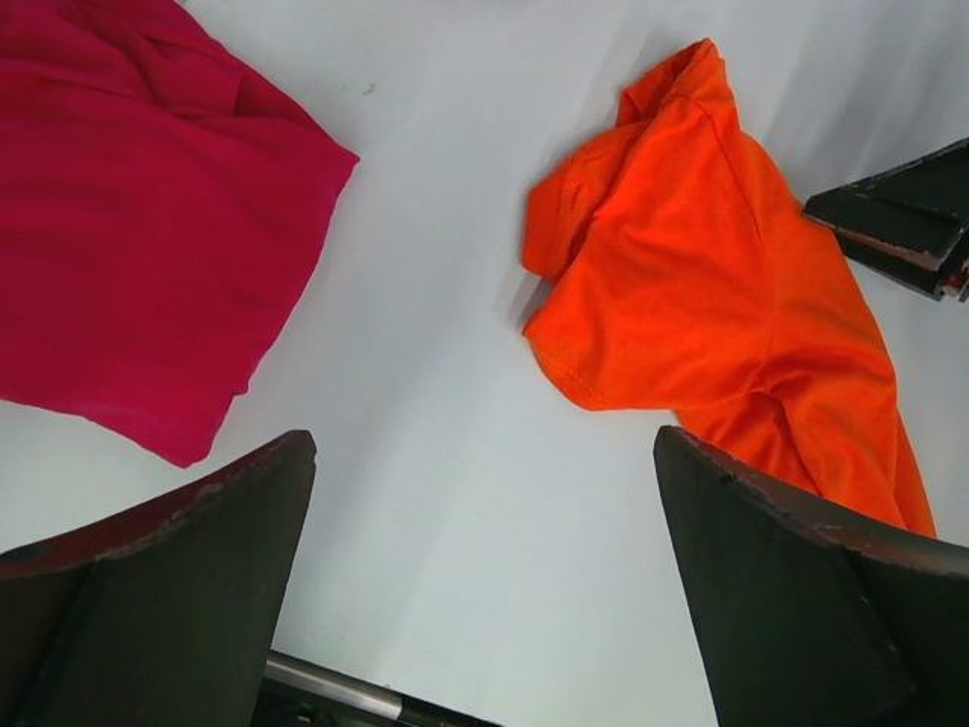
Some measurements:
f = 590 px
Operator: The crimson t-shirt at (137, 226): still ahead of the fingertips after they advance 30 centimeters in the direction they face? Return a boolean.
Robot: false
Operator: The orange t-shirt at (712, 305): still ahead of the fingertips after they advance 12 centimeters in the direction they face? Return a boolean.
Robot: true
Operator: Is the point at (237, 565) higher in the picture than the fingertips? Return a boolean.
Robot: false
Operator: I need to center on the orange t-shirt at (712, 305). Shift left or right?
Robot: right
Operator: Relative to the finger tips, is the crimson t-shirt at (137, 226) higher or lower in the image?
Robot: higher
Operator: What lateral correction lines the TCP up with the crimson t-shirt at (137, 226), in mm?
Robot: left: 169 millimeters
